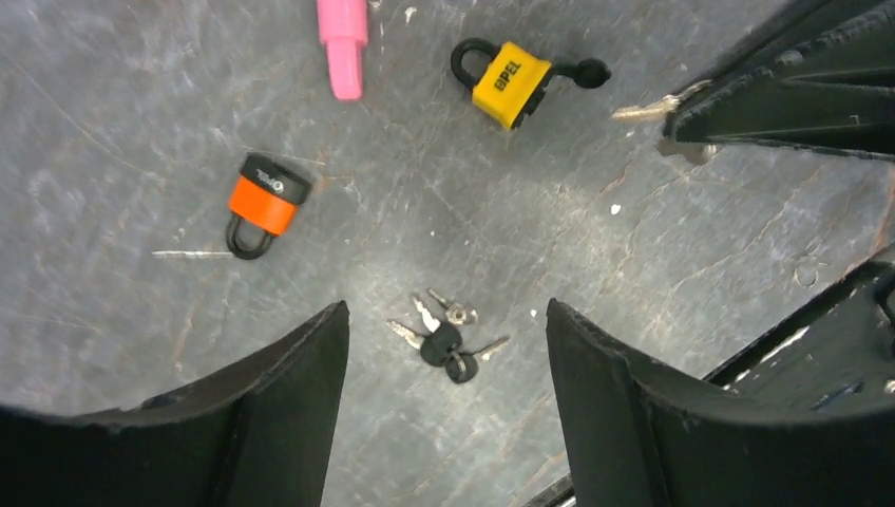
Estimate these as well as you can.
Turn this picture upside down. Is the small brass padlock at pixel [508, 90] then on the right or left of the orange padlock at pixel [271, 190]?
left
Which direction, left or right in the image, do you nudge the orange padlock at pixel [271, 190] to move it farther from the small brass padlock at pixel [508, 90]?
left
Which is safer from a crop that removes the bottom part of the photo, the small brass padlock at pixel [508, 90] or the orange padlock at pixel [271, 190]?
the small brass padlock
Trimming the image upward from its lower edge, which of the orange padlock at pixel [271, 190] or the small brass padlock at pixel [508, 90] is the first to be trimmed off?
the orange padlock
